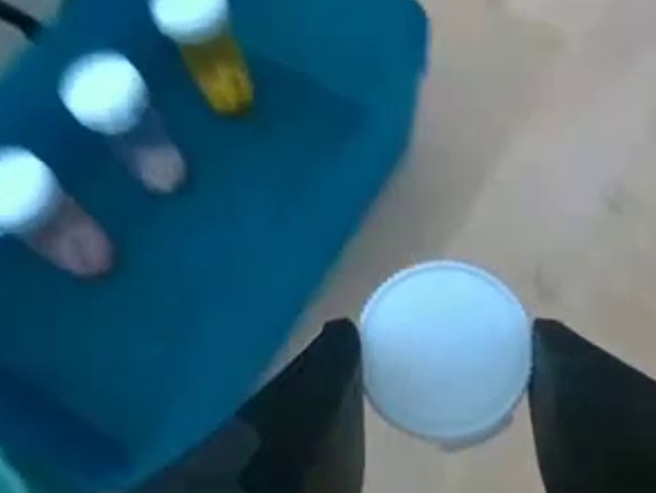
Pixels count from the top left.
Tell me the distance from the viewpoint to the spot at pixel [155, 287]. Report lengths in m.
0.289m
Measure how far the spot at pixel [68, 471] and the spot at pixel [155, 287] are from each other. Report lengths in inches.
3.7in
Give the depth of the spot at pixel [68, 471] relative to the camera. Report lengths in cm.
20.8cm
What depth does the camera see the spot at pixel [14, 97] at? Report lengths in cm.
26.0cm
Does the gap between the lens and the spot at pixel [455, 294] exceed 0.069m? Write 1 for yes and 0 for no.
1
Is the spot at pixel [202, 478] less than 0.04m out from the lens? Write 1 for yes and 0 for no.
0
